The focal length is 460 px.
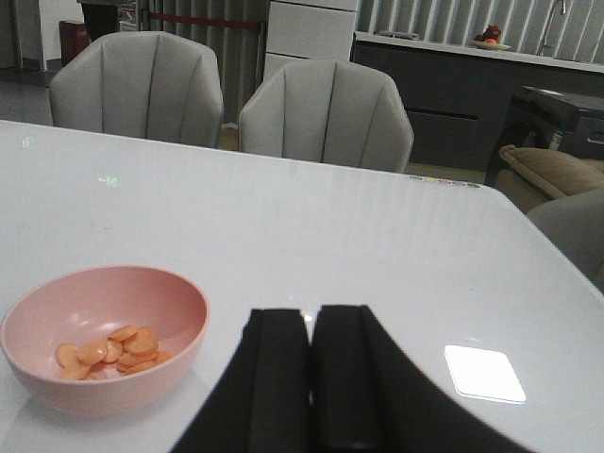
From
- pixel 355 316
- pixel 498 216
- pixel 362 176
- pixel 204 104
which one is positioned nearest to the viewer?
pixel 355 316

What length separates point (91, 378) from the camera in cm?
34.0

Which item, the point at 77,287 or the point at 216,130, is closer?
the point at 77,287

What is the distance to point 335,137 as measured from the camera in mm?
1327

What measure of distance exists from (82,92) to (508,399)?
1.283m

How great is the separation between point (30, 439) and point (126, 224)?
12.75 inches

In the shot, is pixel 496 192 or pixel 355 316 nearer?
pixel 355 316

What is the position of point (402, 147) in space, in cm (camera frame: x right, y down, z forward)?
(26.9, -17.8, 121.5)

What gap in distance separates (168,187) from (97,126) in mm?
754

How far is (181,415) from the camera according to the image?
0.329 metres

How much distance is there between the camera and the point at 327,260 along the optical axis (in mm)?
566

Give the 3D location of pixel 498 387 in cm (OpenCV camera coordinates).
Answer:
(17.0, 14.6, 39.9)

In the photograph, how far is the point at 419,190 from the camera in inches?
33.39

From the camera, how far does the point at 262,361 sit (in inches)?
3.49

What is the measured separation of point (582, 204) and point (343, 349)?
89.0 centimetres

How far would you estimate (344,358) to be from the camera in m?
0.089

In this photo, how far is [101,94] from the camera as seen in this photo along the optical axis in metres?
1.325

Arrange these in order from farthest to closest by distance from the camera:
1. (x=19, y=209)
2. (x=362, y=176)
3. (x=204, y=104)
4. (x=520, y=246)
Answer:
(x=204, y=104)
(x=362, y=176)
(x=520, y=246)
(x=19, y=209)

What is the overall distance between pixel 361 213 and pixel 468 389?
0.358 metres

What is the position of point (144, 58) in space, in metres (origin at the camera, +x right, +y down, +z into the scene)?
(-0.446, -0.453, 1.353)

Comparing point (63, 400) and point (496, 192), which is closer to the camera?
point (63, 400)

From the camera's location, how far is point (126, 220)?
0.598 meters

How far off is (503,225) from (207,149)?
0.558 m
